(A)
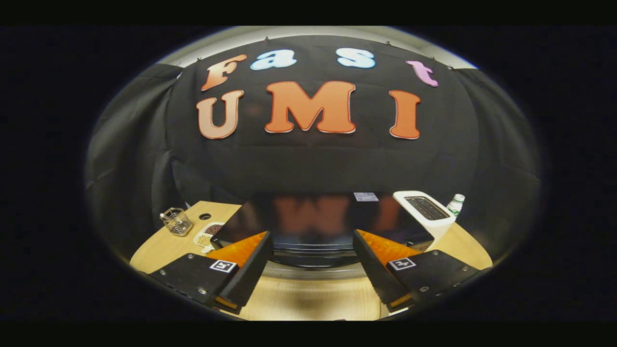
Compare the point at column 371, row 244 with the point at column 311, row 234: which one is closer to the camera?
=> Looks like the point at column 371, row 244.
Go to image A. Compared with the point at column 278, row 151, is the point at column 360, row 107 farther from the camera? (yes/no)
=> no
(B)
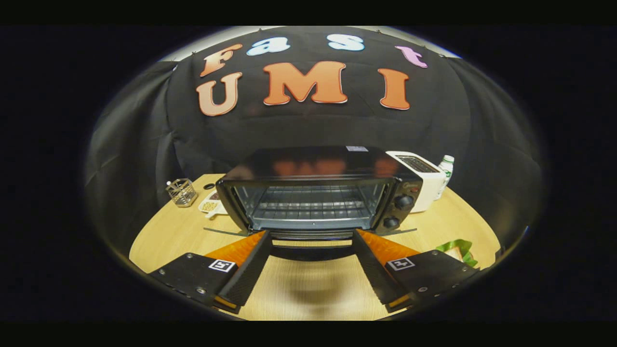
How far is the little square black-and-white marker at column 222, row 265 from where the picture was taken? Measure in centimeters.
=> Roughly 7.0 centimetres.
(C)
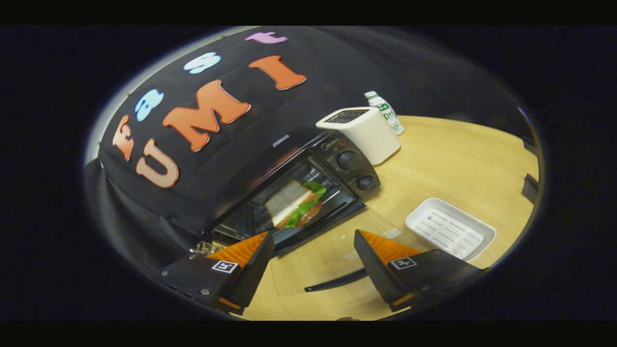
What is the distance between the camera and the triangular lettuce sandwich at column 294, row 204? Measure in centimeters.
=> Its depth is about 28.8 centimetres.
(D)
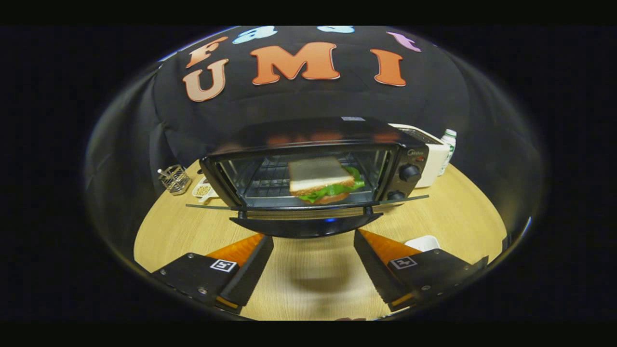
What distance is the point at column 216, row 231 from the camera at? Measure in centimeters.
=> It's about 30.9 centimetres away.
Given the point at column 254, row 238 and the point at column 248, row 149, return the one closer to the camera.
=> It looks like the point at column 254, row 238 is nearer.
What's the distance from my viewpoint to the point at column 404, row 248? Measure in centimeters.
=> The camera is 9.7 centimetres from the point at column 404, row 248.
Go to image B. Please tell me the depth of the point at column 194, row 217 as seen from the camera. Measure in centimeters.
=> The camera is 41.6 centimetres from the point at column 194, row 217.
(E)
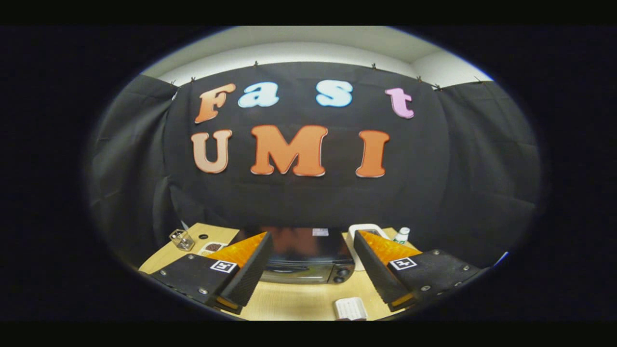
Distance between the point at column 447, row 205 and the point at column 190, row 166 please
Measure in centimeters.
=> Best guess: 157.2 centimetres.
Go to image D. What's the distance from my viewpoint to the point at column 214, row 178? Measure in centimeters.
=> Maybe 23.5 centimetres.
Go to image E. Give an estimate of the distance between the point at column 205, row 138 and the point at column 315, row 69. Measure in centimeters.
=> Looks like 70.8 centimetres.
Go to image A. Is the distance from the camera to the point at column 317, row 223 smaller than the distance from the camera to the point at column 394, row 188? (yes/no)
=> yes
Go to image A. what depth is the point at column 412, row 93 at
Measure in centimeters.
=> 47.8 centimetres from the camera.
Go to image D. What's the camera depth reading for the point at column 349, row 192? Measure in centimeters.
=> Close to 27.4 centimetres.
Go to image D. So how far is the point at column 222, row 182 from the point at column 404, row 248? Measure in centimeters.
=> 28.3 centimetres or so.
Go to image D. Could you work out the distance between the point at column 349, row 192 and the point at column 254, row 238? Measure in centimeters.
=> 18.9 centimetres or so.
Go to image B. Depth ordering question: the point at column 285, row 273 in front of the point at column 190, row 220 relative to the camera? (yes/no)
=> yes
